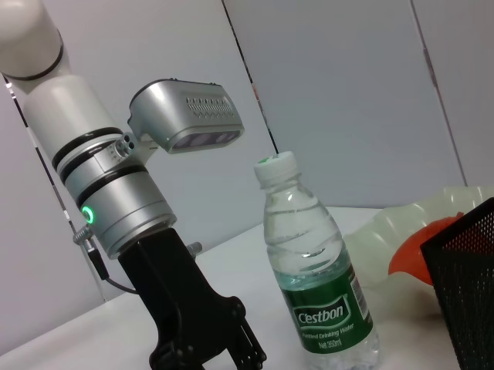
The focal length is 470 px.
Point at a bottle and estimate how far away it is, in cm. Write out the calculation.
Location: (316, 269)
Opposite edges: (276, 279), (348, 253)
Apparent span = √((348 − 276)² + (279 − 253)²) = 77 px
Physical span ≈ 5.7 cm
Depth = focal length × physical span ÷ apparent span = 470 × 5.7 ÷ 77 = 34.8 cm
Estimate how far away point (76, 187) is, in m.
0.344
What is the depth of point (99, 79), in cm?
80.6
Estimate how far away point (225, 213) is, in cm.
89.9
